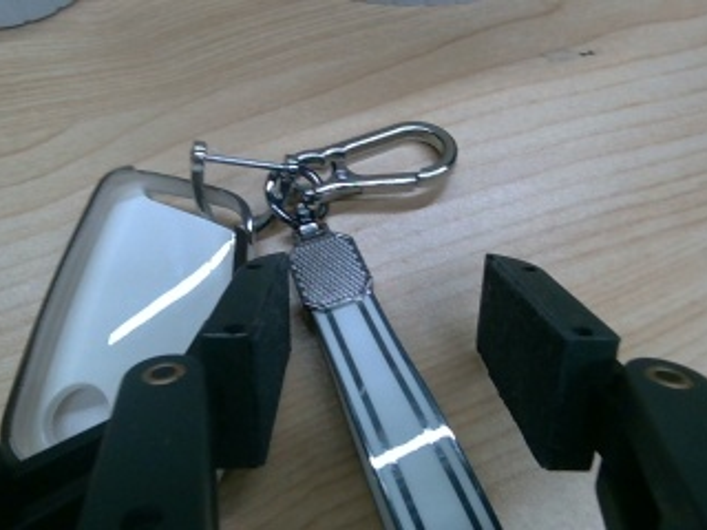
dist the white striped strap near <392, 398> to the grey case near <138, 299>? Roughly 56 millimetres
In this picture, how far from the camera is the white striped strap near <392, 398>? Roughly 91 millimetres
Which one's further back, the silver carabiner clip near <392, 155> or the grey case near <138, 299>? The silver carabiner clip
